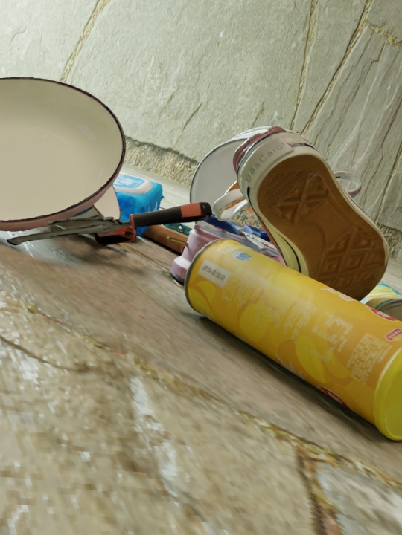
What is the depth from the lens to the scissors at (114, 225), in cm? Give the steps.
Edge pixels: (10, 238), (211, 211)
Actual size parallel to the image plane: about 19.1 cm
Apparent size = sqrt((211 - 10)^2 + (238 - 211)^2) = 203 px
Focal length: about 680 px
Distance from the camera = focal length * actual size / apparent size = 680 * 19.1 / 203 = 64.0 cm
